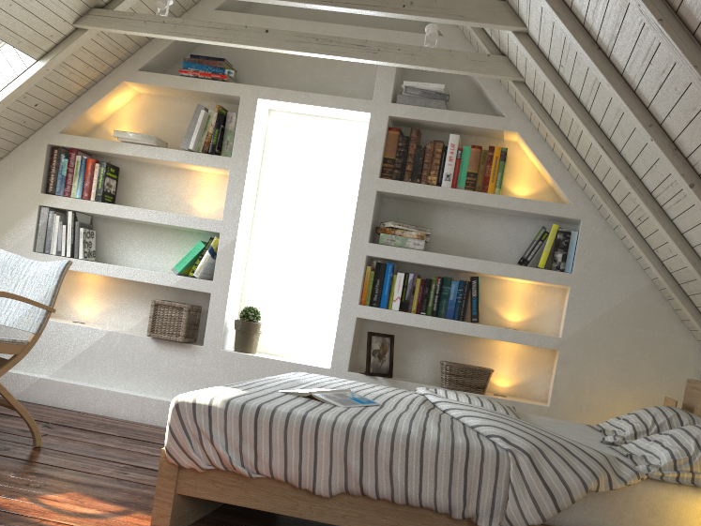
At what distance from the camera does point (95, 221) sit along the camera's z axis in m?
4.78

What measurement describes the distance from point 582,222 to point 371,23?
156cm

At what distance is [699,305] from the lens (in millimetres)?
3405

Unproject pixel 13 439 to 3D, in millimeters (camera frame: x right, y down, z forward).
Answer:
(-1430, 750, 3509)

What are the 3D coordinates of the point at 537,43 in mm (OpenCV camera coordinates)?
(680, -790, 3083)

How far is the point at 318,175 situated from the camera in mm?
4722

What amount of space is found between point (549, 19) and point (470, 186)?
153cm

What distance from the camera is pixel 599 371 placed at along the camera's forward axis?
3996mm

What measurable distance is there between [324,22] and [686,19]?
303cm

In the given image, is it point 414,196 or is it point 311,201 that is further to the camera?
point 311,201

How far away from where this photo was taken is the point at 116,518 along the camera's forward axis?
8.45ft

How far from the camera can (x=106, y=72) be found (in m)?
4.58

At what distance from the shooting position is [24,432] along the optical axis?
3.67m

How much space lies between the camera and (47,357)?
455 centimetres

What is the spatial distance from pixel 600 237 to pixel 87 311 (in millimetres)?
2832

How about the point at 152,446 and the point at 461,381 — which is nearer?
the point at 152,446

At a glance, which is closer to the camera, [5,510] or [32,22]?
[5,510]

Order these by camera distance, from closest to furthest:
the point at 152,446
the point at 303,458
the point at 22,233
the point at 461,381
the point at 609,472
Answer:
the point at 609,472 → the point at 303,458 → the point at 152,446 → the point at 461,381 → the point at 22,233

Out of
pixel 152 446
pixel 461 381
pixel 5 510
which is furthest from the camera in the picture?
pixel 461 381

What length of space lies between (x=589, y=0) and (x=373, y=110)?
209cm

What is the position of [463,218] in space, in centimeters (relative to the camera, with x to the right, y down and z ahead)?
(59, -23, 439)

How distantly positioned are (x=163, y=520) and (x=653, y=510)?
1438 millimetres

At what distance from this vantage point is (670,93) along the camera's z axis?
7.16 feet
